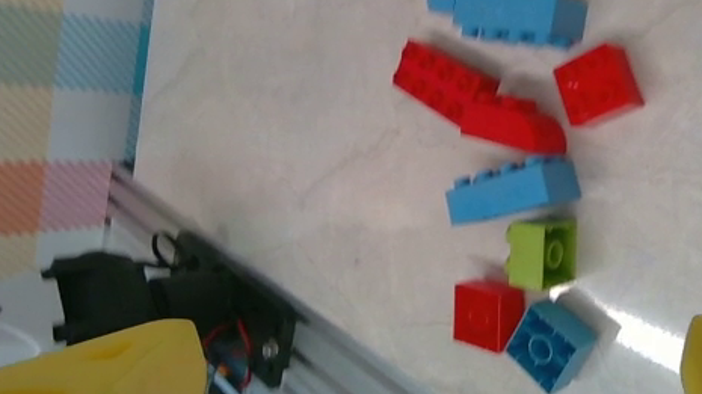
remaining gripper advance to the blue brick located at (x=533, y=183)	17.7 centimeters
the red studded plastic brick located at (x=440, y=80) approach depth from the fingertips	25.0 centimeters
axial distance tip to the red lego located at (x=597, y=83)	19.1 centimeters
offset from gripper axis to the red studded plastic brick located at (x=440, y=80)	right 0.3 centimeters; down 5.6 centimeters
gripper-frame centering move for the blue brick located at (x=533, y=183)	right 4.7 centimeters; down 7.9 centimeters
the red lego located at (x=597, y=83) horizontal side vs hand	right
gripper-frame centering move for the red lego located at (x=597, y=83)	right 7.6 centimeters; down 3.4 centimeters
